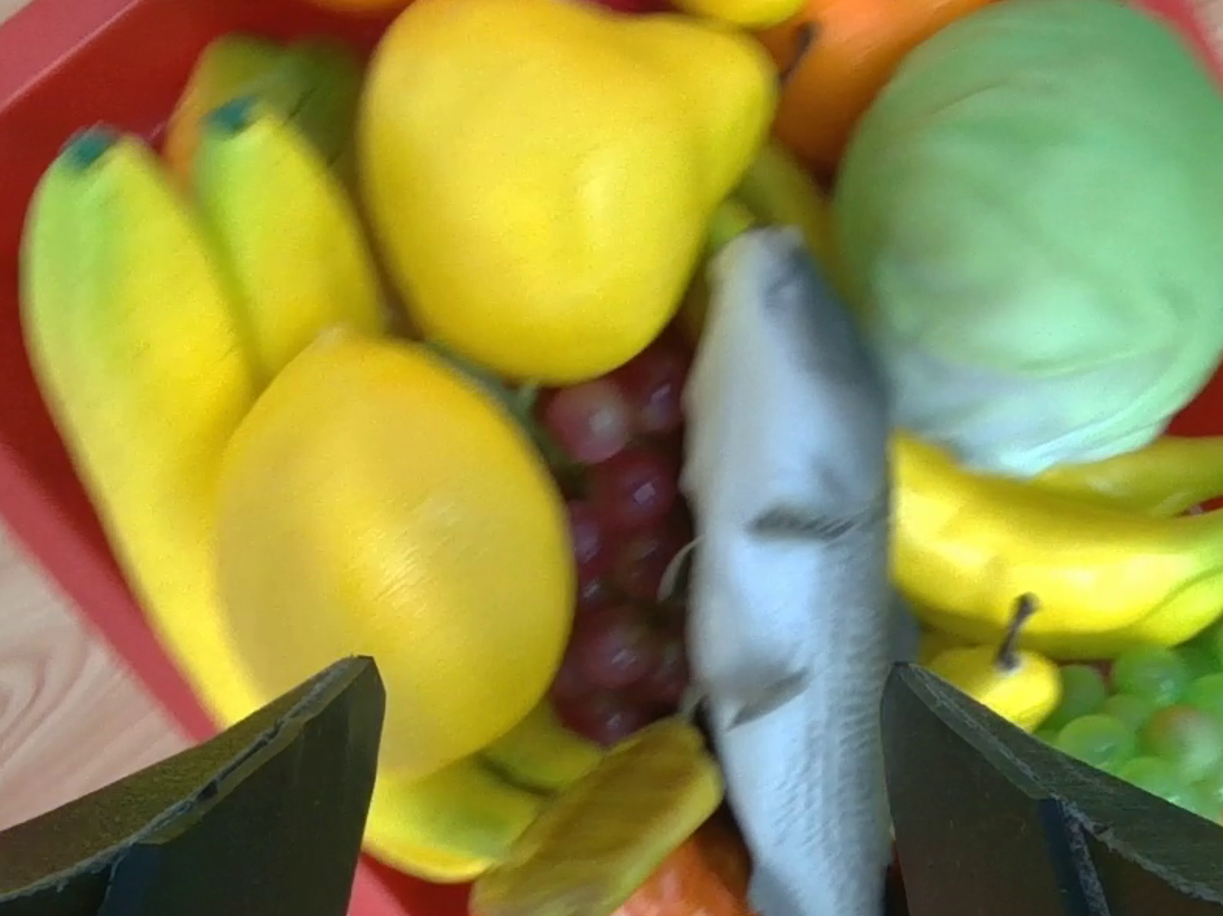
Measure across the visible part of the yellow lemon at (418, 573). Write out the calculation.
True span ~ 7.3 cm
Edges: (229, 441), (555, 669)
Span in pixels = sqrt((555 - 229)**2 + (669 - 441)**2) = 398 px
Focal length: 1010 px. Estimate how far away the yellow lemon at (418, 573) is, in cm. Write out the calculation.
Depth = focal length * true span / span in pixels = 1010 * 7.3 / 398 = 18.5 cm
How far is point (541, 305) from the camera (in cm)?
18.4
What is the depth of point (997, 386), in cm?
19.9
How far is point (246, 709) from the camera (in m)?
0.218
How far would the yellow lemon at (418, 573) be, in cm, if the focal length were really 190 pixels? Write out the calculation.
Depth = focal length * true span / span in pixels = 190 * 7.3 / 398 = 3.5 cm
